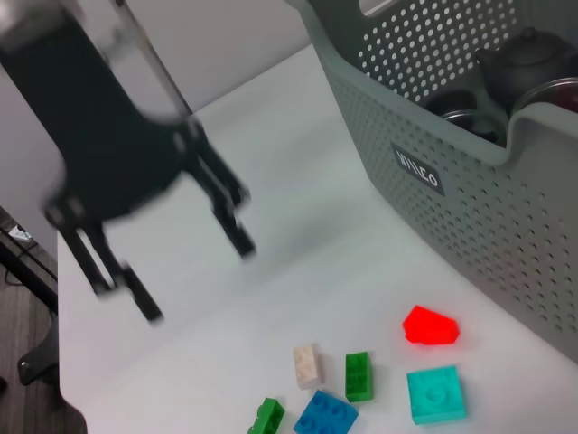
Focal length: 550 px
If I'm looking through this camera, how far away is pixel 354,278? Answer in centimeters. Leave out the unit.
44.2
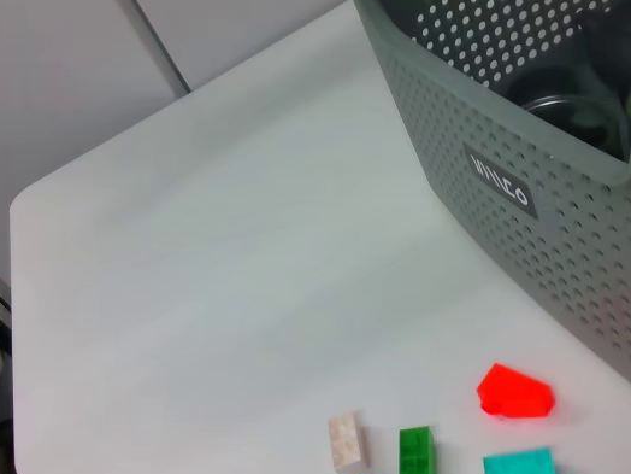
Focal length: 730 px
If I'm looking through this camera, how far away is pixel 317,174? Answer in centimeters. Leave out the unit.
58.4
